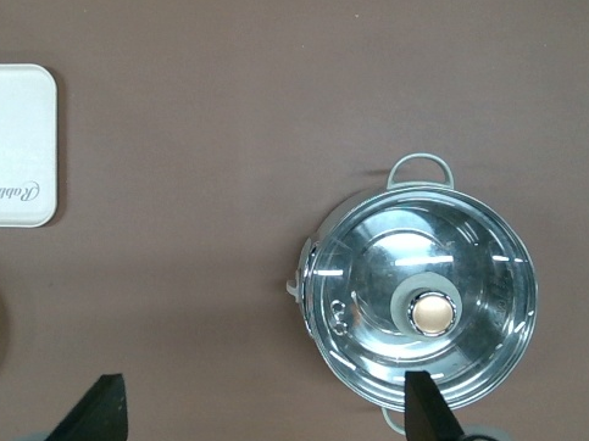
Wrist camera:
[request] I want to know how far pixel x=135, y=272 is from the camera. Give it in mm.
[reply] It's 645 mm away.
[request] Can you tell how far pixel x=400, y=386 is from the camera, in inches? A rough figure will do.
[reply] 20 in.
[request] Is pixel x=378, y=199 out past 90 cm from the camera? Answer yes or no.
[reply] no
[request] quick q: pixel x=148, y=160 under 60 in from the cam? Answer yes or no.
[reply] yes
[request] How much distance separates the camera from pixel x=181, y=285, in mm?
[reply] That's 643 mm.
